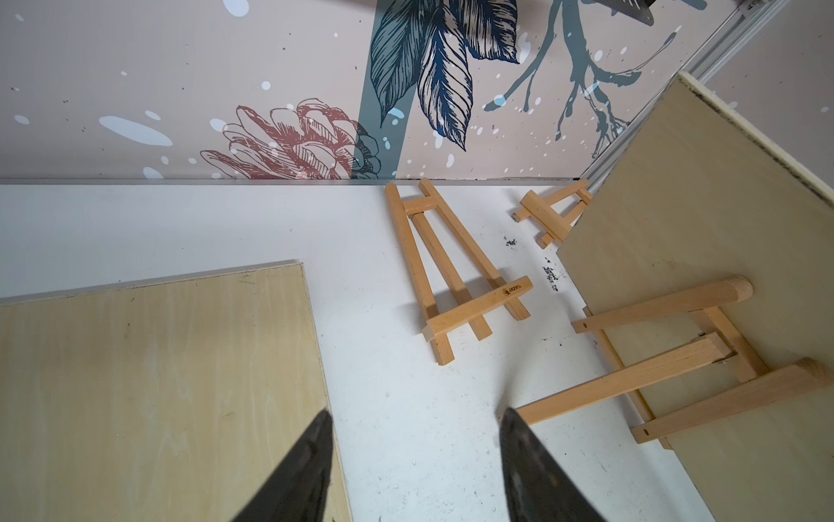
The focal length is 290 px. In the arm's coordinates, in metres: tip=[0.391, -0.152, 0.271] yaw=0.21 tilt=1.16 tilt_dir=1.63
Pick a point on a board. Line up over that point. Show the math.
Board: at (722, 227)
Going straight down, the gripper lands at: (331, 475)
Gap right in the image ~ 0.274 m
Gap up in the image ~ 0.151 m
Image right, in the arm's axes = (cos(yaw), sin(yaw)) = (cos(0.21), sin(0.21)) = (0.978, 0.208)
Image up, in the arm's axes = (-sin(yaw), cos(yaw)) = (-0.208, 0.978)
Move = gap right * image right + gap up * image up = 0.274 * (0.978, 0.208) + 0.151 * (-0.208, 0.978) = (0.237, 0.205) m
Goal = tip + move = (0.391, -0.152) + (0.237, 0.205) = (0.628, 0.053) m
Distance to move = sqrt(0.237**2 + 0.205**2) = 0.313 m
Lined up before moving (within 0.02 m)? 0.313 >= 0.02, so no
